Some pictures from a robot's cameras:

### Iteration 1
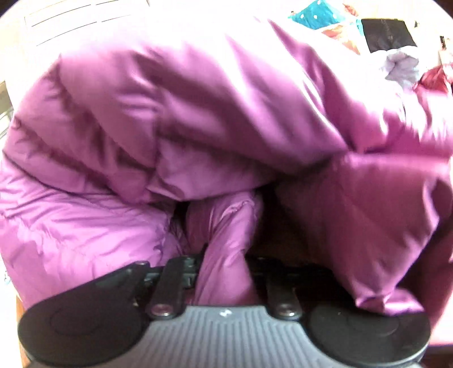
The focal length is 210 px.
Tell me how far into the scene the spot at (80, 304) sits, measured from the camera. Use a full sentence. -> The z-distance from the camera to the spot at (80, 304) is 5.4 cm.
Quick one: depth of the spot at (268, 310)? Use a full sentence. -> Looking through the camera, the spot at (268, 310) is about 6.2 cm away.

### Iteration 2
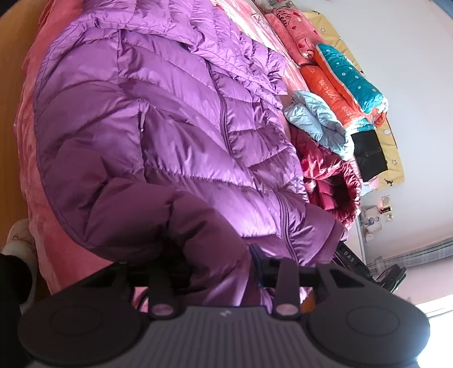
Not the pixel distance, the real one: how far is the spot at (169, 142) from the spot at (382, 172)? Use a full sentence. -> Between the spot at (169, 142) and the spot at (382, 172), the distance is 164.3 cm.
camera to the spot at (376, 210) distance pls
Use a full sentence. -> The distance between the lens and the spot at (376, 210) is 149.3 cm.
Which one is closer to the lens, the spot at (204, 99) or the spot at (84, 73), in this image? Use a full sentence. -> Comparing the spot at (204, 99) with the spot at (84, 73), the nearer to the camera is the spot at (84, 73).
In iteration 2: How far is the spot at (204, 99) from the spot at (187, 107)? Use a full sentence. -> Between the spot at (204, 99) and the spot at (187, 107), the distance is 3.6 cm.
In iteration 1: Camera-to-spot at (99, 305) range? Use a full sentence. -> The range from the camera to the spot at (99, 305) is 5.6 cm.
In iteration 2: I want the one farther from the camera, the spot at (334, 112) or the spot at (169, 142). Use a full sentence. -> As for the spot at (334, 112) and the spot at (169, 142), the farther away is the spot at (334, 112).
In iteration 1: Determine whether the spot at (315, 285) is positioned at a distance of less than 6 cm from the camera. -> no
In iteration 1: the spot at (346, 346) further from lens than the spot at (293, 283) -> no
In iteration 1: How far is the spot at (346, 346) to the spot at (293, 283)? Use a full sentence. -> Measured in 3D, the distance from the spot at (346, 346) to the spot at (293, 283) is 3.8 cm.
